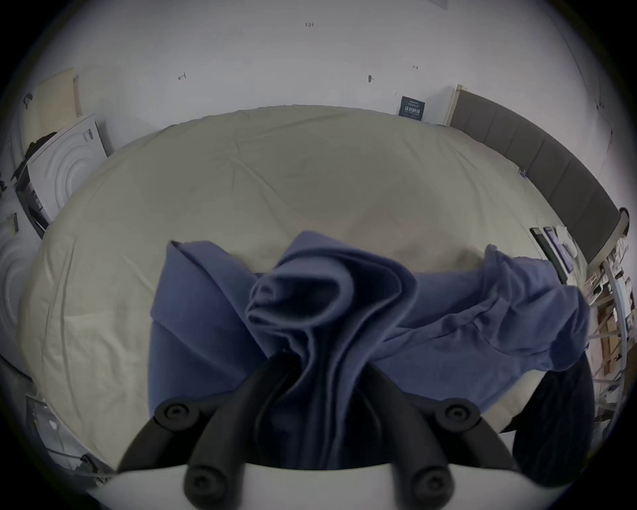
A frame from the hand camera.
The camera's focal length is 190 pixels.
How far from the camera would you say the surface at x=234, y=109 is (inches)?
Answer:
The surface at x=234, y=109 sits about 28 inches away.
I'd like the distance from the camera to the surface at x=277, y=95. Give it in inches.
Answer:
Somewhere near 28 inches.
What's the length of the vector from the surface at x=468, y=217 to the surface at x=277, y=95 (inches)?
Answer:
My estimate is 38 inches.
